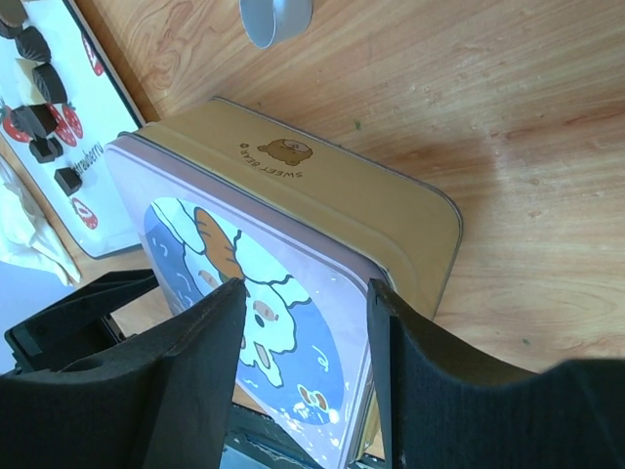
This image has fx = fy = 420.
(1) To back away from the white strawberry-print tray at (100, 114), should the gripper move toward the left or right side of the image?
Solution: right
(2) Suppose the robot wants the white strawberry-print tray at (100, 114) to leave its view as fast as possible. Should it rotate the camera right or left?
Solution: right
